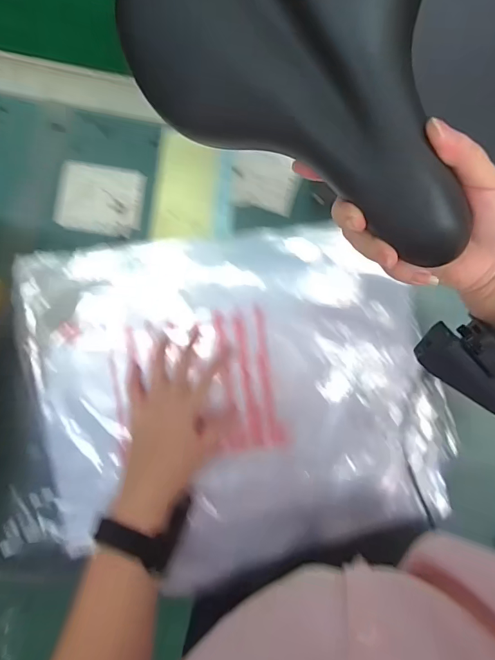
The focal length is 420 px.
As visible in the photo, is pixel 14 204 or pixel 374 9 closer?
pixel 374 9

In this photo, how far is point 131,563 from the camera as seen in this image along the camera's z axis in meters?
0.394

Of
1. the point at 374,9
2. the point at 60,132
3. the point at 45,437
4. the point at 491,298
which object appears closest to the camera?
the point at 374,9

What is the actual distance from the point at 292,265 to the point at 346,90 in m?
0.239

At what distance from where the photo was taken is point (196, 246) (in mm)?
450

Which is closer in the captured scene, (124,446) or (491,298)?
(491,298)

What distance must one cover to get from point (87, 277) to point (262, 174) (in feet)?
0.713

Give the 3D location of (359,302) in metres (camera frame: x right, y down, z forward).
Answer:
(0.120, -0.030, 0.443)

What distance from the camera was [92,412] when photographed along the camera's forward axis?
475mm

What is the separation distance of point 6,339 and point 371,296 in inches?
15.08

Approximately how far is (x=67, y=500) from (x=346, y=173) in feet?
1.443

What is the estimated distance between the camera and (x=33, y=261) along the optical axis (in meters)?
0.451

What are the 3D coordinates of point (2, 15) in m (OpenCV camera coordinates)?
(-0.320, -0.412, 0.542)

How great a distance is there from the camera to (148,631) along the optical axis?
15.36 inches

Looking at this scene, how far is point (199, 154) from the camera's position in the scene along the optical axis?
1.428 feet

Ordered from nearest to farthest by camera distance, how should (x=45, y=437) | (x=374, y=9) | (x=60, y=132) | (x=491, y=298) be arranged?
(x=374, y=9) < (x=491, y=298) < (x=60, y=132) < (x=45, y=437)

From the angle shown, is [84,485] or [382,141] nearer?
[382,141]

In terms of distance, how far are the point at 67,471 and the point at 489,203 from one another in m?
0.469

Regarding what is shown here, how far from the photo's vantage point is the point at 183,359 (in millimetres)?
469

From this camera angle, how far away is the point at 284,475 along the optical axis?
50.0cm

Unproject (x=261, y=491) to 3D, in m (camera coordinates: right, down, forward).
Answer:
(0.017, 0.185, 0.506)

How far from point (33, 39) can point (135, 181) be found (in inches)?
13.67

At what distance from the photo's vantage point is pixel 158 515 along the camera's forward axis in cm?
42.7
